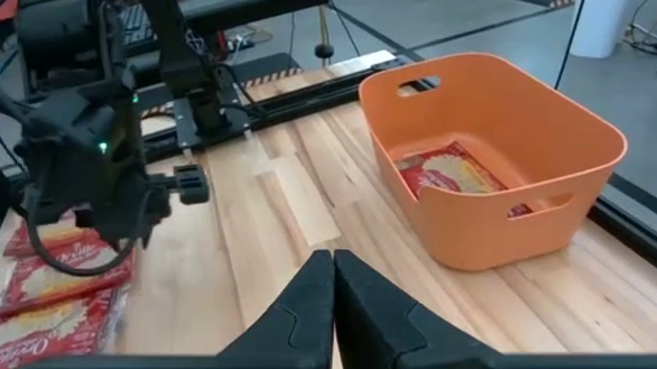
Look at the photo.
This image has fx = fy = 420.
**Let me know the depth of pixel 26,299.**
460 mm

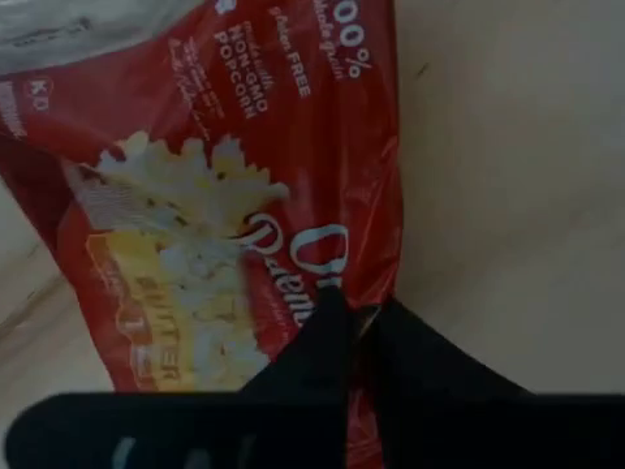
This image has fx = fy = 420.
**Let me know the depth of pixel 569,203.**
114 mm

